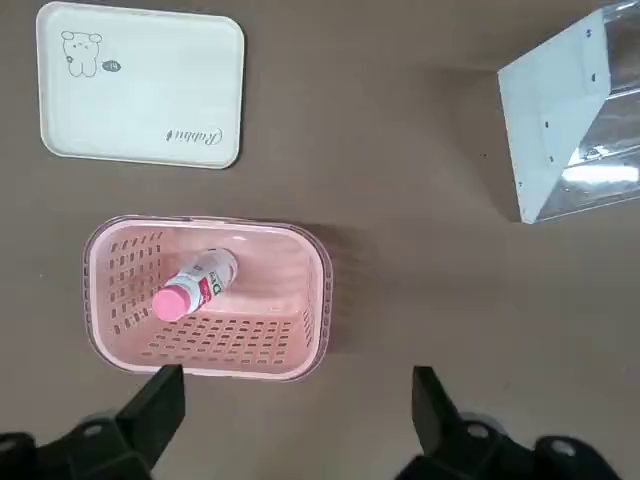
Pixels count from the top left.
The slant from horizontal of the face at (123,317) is 85 deg.
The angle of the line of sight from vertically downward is 8 deg.
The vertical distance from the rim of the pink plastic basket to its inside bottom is 17.2 cm.
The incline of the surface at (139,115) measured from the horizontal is 0 deg.
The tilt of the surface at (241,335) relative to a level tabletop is 85 deg.
